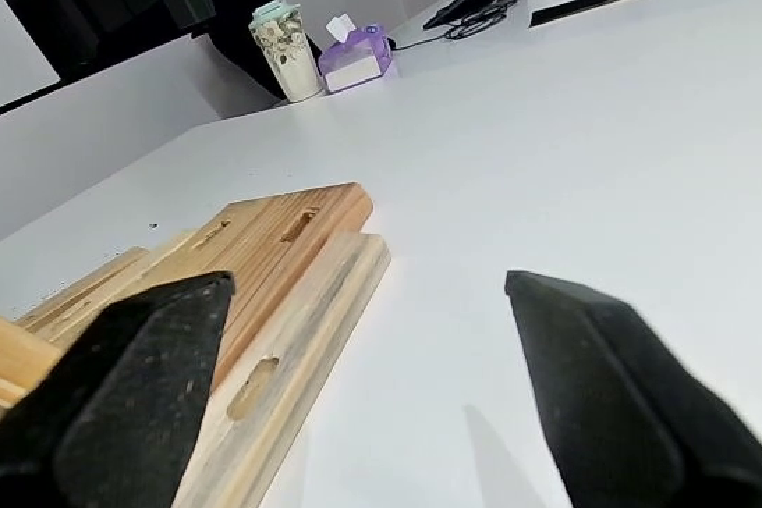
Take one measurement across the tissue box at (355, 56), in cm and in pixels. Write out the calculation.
Physical size ≈ 11.5 cm
Edges: (319, 70), (387, 45)
Apparent size = √((387 - 319)² + (70 - 45)²) = 72 px
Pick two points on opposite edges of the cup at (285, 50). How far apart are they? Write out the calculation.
Physical size ≈ 7.2 cm
Edges: (266, 57), (308, 44)
Apparent size = √((308 - 266)² + (57 - 44)²) = 44 px
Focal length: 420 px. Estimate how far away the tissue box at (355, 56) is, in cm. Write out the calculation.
Depth = focal length · physical size / apparent size = 420 · 11.5 / 72 = 67.1 cm
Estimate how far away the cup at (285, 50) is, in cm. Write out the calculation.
Depth = focal length · physical size / apparent size = 420 · 7.2 / 44 = 68.7 cm
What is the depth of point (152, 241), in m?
0.42
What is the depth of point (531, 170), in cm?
26.0
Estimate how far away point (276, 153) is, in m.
0.52
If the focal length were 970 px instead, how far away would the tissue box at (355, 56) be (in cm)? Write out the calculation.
Depth = focal length · physical size / apparent size = 970 · 11.5 / 72 = 154.9 cm
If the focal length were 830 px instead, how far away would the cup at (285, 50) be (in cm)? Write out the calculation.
Depth = focal length · physical size / apparent size = 830 · 7.2 / 44 = 135.8 cm
